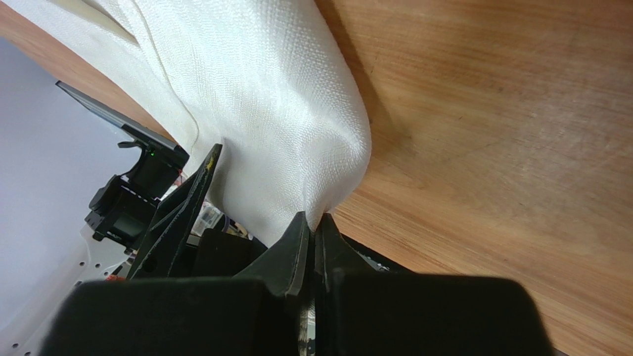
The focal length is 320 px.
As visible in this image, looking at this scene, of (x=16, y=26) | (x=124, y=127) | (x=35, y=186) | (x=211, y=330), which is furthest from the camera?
(x=35, y=186)

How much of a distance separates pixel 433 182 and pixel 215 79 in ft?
0.346

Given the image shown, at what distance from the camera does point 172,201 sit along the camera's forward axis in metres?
0.233

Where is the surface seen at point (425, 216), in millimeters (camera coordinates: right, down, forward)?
(57, 20, 160)

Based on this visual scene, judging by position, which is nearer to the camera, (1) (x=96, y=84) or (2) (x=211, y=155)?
(2) (x=211, y=155)

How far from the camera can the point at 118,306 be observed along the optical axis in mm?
32

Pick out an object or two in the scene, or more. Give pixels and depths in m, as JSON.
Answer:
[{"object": "cloth", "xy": [275, 111], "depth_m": 0.133}]

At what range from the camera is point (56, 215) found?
71.5 centimetres

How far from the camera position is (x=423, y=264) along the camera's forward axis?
241 millimetres

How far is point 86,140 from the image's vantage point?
70.5cm

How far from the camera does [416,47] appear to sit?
2.97 inches

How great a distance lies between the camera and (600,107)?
2.48 inches

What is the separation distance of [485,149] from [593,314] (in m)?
0.120

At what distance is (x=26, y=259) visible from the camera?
70.4cm

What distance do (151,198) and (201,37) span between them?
42.0cm

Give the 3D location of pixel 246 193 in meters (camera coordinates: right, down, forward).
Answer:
(-0.043, 0.010, 0.206)

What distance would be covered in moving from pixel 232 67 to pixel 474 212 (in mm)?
113

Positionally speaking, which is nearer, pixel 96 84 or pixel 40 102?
pixel 96 84
